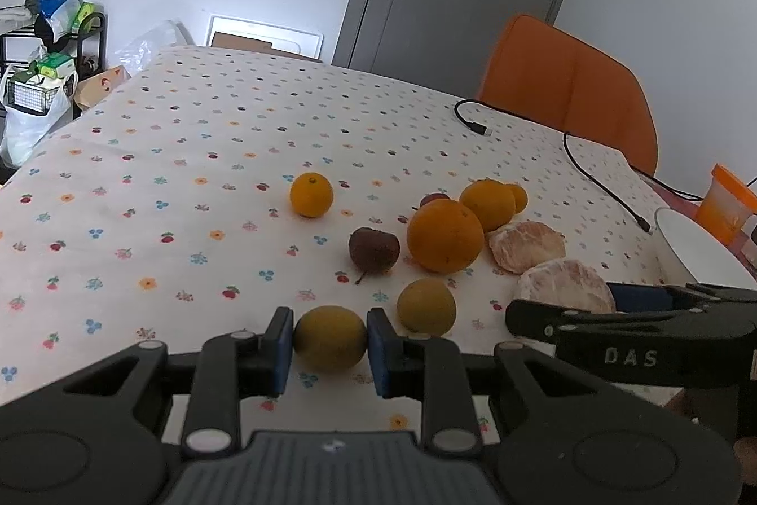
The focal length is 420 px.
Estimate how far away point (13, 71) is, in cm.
117.3
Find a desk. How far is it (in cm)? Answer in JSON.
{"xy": [168, 158], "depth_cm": 25.5}
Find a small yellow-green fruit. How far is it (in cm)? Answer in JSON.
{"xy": [330, 338], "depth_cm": 13.7}
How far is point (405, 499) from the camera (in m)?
0.046
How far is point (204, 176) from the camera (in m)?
0.249
